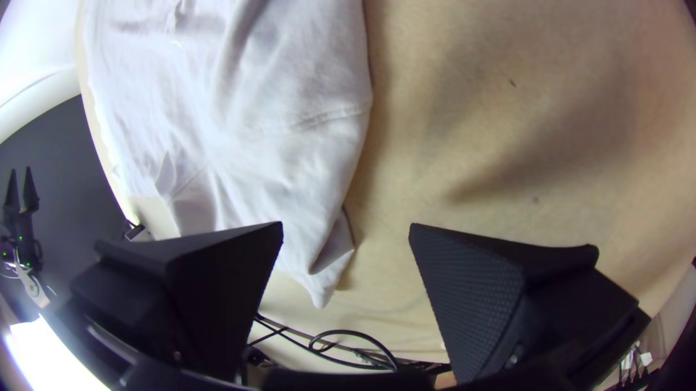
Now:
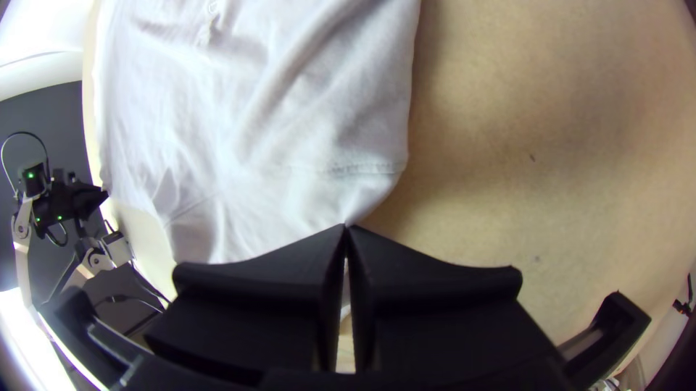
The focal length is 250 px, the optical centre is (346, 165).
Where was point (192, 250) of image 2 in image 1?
[196, 223]
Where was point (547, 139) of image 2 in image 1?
[527, 61]
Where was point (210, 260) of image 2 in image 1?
[213, 229]
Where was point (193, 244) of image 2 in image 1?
[196, 217]
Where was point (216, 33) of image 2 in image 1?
[180, 17]
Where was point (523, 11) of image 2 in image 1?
out of view
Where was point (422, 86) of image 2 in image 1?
[375, 20]
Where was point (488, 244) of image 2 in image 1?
[476, 184]
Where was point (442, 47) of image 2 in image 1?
out of view
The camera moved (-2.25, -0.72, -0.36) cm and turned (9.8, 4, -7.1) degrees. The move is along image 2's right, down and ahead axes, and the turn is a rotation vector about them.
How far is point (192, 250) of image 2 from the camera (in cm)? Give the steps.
In image 1: (196, 223)
Lens distortion: too large to triangulate
Depth by eye: about 16.0 cm
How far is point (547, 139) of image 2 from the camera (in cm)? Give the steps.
In image 1: (527, 61)
Lens distortion: too large to triangulate
Depth by eye: about 8.8 cm
